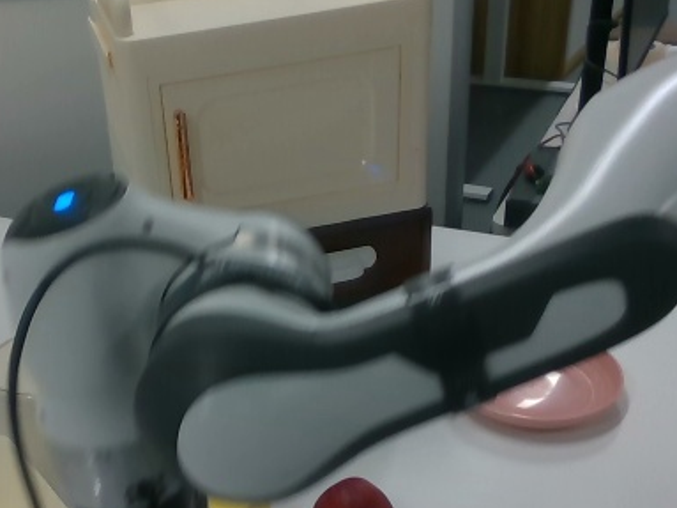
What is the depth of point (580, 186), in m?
0.491
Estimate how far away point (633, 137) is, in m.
0.497
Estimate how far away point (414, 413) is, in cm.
49.6
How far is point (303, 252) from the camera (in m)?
0.578
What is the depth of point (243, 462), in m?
0.489
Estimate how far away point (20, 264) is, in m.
0.554
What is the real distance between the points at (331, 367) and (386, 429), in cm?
4.4
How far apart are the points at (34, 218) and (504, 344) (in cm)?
24.7
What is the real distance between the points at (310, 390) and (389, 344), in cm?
4.1
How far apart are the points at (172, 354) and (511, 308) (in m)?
0.153
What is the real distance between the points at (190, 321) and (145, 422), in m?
0.052
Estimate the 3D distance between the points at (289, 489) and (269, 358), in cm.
6.8
